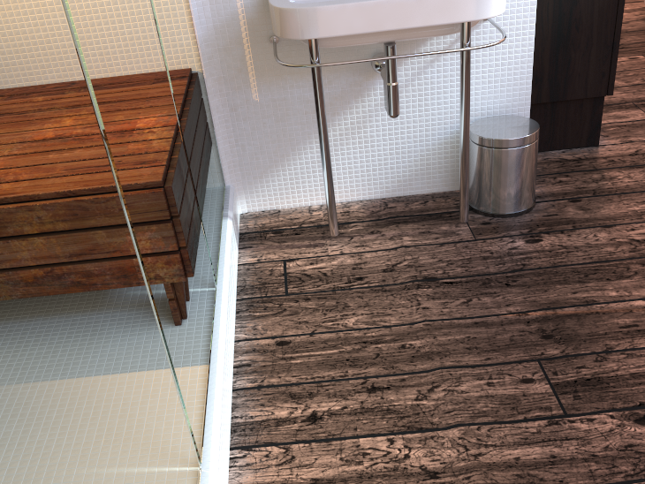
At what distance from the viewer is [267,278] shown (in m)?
2.37

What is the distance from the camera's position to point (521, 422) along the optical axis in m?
1.74

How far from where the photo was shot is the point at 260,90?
2.55 meters

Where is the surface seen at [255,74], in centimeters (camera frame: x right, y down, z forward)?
(-21, -53, 252)

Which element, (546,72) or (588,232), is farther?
(546,72)

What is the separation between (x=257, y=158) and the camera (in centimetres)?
267

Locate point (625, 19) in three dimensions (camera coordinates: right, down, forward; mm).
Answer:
(1715, -1258, 4555)

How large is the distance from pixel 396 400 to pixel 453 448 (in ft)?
0.65

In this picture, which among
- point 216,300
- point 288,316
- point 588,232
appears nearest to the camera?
point 216,300

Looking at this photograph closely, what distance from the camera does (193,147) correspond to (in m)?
2.02

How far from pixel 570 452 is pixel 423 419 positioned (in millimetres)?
320

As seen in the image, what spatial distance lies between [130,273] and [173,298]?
32 cm

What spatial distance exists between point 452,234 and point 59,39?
1737mm

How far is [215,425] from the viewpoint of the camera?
5.36ft

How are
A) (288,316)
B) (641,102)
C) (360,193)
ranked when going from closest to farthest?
(288,316) < (360,193) < (641,102)

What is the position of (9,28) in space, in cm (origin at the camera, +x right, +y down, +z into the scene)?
(-31, -21, 78)

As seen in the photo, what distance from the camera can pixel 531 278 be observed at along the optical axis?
2.25m

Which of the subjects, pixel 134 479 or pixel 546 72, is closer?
pixel 134 479

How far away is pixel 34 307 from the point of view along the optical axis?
0.74m

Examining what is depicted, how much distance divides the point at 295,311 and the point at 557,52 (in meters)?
1.38

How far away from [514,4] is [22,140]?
2.01 metres

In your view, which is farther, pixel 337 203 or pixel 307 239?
pixel 337 203

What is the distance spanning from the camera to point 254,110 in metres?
2.58
